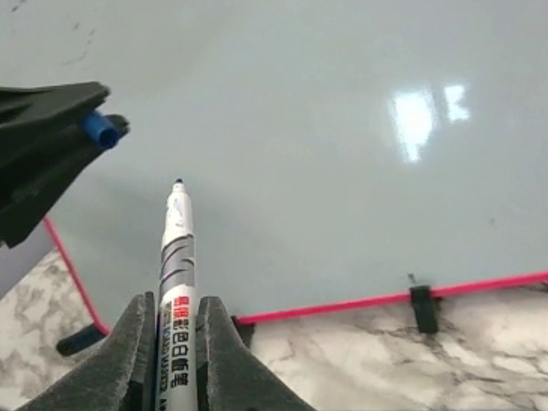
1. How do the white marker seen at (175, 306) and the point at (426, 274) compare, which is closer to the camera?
white marker seen at (175, 306)
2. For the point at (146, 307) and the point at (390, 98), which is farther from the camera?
point at (390, 98)
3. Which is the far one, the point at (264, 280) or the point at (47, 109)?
point at (264, 280)
